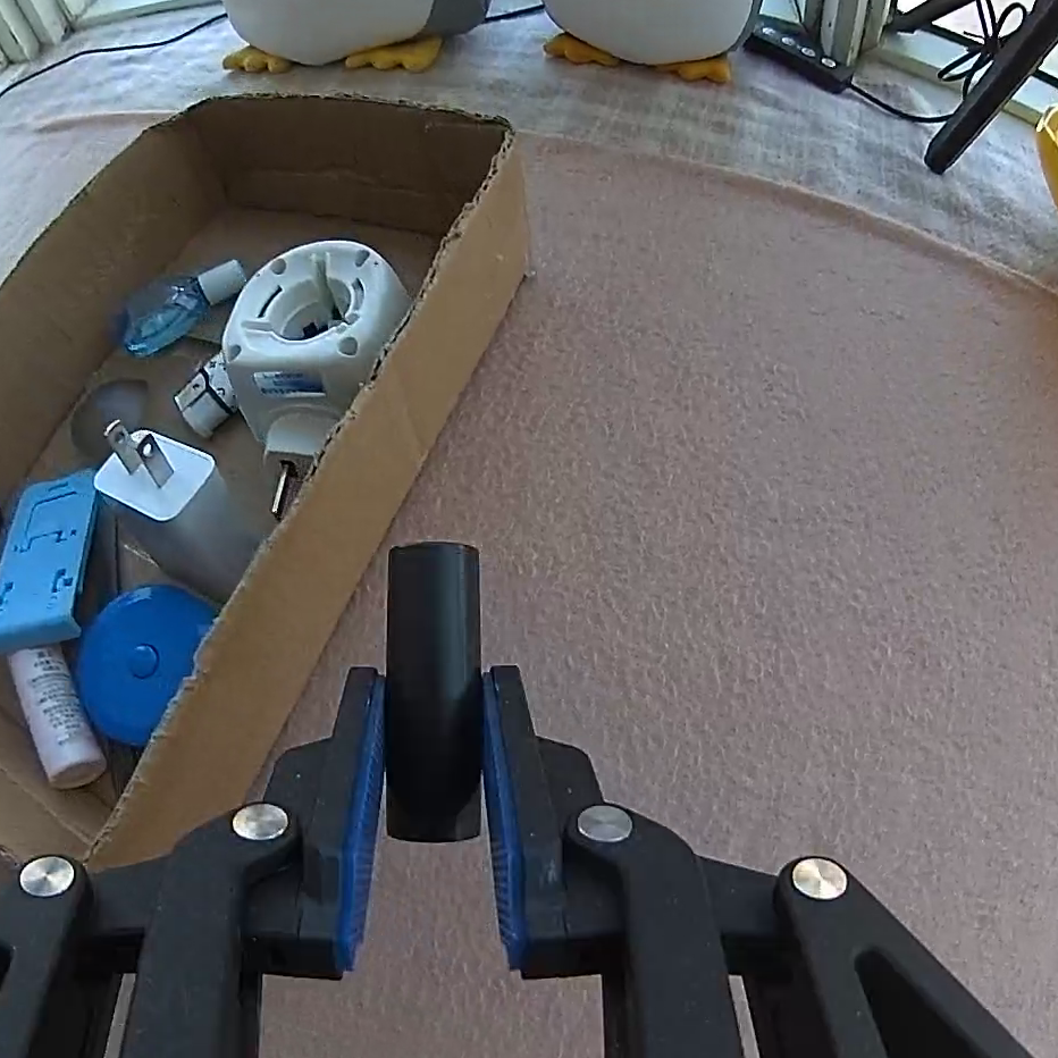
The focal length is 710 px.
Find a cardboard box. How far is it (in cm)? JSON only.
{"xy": [242, 176], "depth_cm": 28.8}
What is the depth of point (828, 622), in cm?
18.3
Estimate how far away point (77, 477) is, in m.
0.242
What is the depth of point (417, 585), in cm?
11.9
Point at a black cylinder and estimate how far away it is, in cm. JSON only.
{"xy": [430, 638], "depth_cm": 11.7}
